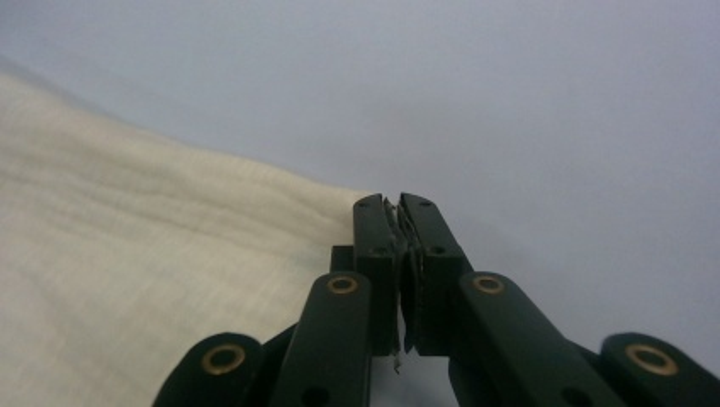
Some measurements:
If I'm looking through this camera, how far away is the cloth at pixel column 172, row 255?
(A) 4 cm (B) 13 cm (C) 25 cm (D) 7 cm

(B)

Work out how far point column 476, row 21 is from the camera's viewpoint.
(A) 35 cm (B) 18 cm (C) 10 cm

(B)

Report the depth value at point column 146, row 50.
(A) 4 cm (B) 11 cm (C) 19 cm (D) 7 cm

(C)

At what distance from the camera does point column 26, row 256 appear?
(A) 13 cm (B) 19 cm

(A)

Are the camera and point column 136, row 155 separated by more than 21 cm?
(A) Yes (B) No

(B)

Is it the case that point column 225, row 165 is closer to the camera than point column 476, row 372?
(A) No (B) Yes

(A)

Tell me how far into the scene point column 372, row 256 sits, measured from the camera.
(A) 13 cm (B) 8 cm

(B)

